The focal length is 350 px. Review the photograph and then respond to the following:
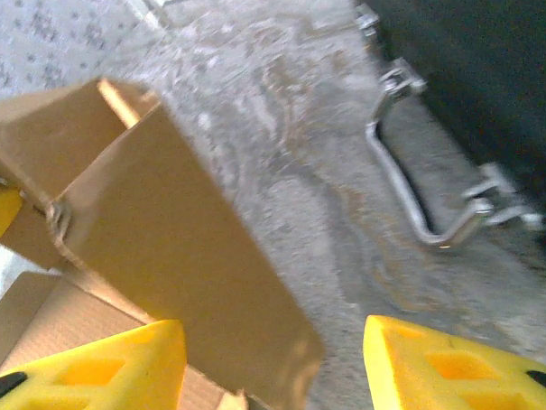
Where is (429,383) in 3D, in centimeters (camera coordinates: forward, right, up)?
(6.0, 2.7, -3.1)

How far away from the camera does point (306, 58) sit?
31.6 centimetres

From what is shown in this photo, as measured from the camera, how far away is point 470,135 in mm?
145

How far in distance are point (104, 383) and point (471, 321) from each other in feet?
0.449

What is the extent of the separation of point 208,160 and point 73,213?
23.3 centimetres

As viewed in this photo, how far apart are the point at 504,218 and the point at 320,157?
127 millimetres

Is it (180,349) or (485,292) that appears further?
(485,292)

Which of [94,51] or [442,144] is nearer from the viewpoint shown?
[442,144]

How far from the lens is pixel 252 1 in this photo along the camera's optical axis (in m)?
0.461

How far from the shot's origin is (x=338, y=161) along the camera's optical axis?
228 mm

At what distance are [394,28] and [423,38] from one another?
0.028m

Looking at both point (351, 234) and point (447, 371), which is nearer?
point (447, 371)

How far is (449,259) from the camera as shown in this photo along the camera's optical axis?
16.1 centimetres

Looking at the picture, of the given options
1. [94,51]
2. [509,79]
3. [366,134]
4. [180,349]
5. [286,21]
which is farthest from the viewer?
[94,51]

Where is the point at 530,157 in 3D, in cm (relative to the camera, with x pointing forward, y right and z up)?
(11.1, 8.2, 1.5)

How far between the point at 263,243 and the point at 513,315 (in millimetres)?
132

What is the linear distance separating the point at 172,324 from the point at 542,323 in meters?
0.135

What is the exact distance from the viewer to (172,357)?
85mm

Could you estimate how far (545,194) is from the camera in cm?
11.1

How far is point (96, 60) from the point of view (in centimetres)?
69.4

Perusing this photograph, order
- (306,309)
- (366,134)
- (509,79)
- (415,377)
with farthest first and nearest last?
(366,134)
(306,309)
(509,79)
(415,377)

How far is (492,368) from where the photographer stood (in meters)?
0.065

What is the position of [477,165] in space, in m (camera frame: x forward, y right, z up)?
(0.163, 0.095, 0.018)
